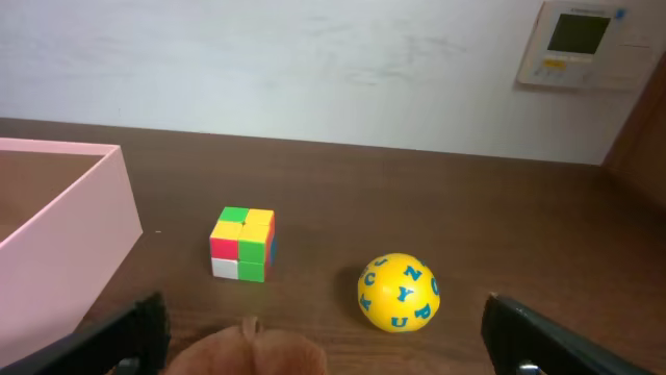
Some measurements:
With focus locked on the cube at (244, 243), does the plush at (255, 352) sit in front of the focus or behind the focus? in front of the focus
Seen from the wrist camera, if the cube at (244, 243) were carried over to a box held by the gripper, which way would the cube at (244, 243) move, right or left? right
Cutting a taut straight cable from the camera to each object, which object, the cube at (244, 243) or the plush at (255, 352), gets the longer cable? the cube
